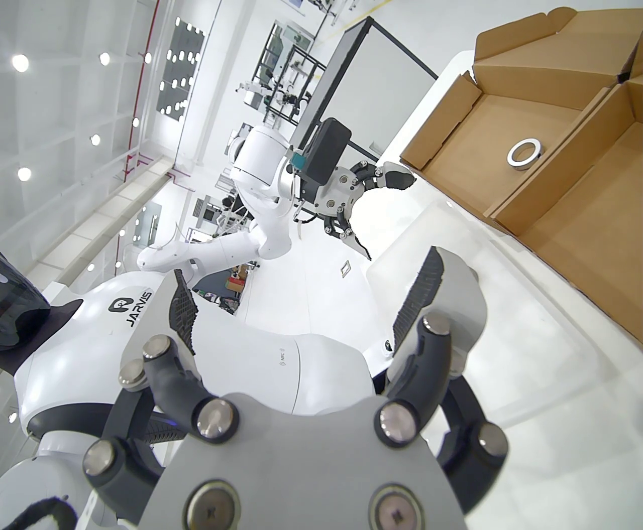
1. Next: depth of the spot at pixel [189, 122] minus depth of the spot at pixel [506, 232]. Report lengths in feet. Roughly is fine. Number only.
17
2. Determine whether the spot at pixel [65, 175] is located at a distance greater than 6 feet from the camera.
yes
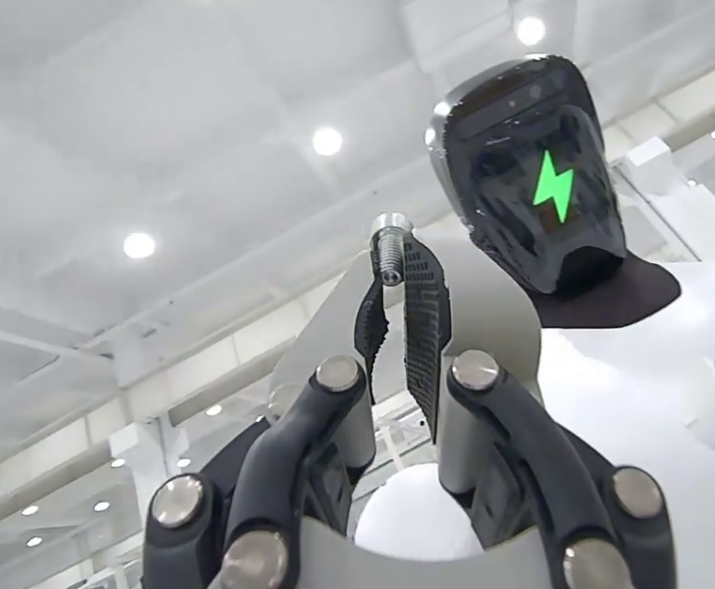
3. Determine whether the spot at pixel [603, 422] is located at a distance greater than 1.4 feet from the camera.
no
